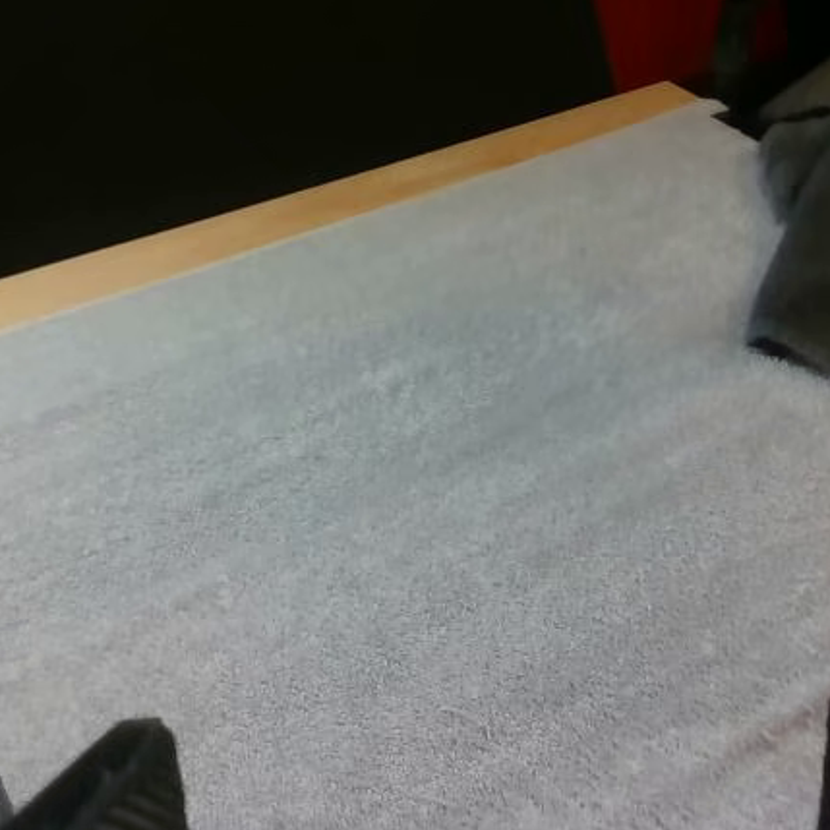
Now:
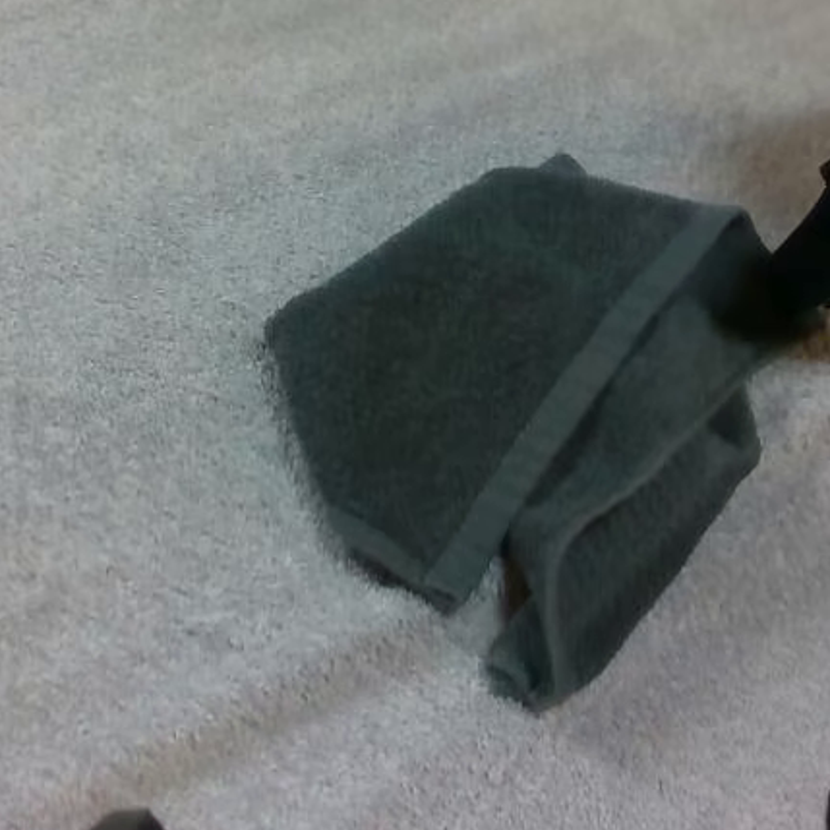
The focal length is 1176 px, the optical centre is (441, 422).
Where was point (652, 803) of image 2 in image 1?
out of view
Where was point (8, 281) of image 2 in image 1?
[264, 719]
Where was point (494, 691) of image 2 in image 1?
out of view
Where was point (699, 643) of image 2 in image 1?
out of view
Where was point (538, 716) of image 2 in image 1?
out of view
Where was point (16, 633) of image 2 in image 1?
out of view
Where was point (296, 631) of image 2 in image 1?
out of view
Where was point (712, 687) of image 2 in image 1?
out of view
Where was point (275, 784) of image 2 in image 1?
out of view
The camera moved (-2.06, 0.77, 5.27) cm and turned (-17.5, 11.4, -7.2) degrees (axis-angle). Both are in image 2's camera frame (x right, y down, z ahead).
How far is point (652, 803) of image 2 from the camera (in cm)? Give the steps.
Same point in image 1: out of view, so can't triangulate
Depth by eye ≈ 35.5 cm
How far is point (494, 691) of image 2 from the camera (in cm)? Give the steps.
Same point in image 1: out of view, so can't triangulate
Depth by eye ≈ 36.4 cm
